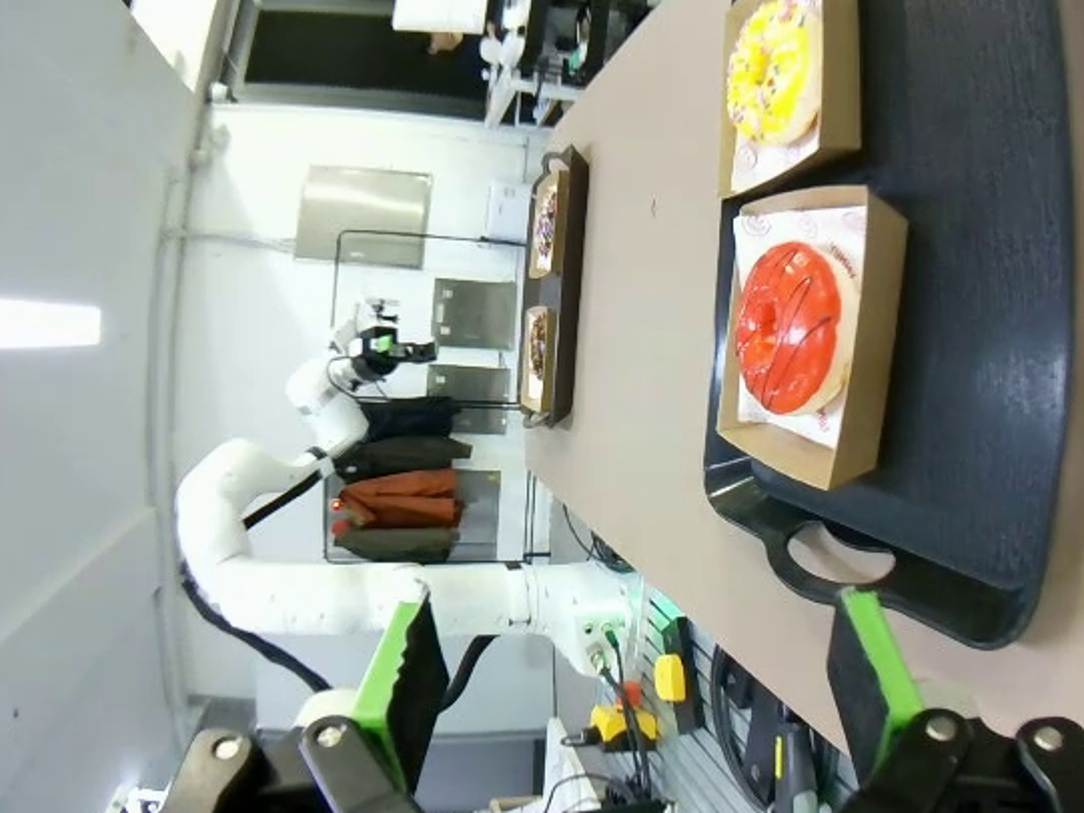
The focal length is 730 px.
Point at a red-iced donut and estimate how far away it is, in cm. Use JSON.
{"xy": [798, 315], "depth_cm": 36.8}
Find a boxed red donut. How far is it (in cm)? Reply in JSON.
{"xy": [820, 253], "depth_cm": 35.6}
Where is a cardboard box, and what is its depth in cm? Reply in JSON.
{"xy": [820, 465], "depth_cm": 35.5}
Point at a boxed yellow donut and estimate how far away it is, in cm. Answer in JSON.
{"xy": [792, 63], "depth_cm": 37.4}
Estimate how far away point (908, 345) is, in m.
0.333
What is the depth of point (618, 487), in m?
0.764
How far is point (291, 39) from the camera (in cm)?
401.7
